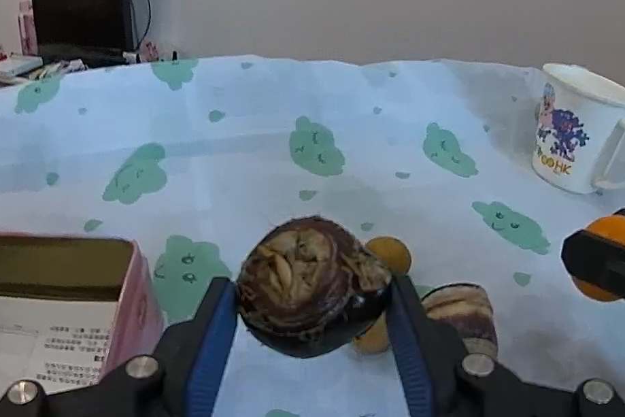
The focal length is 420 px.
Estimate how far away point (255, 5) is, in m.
1.382
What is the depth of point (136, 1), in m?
1.558
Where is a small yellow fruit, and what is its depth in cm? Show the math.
Position in the image: (392, 249)
Opposite edges: (375, 237), (410, 268)
Span in the image = sqrt((410 - 375)**2 + (268 - 237)**2) = 47 px
Real span ~ 2.5 cm
Depth = focal length * real span / span in the image = 420 * 2.5 / 47 = 22.3 cm
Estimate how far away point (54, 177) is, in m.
0.290
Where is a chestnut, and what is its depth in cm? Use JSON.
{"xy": [313, 288], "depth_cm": 10.6}
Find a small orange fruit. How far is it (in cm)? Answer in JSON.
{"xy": [615, 227], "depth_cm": 14.0}
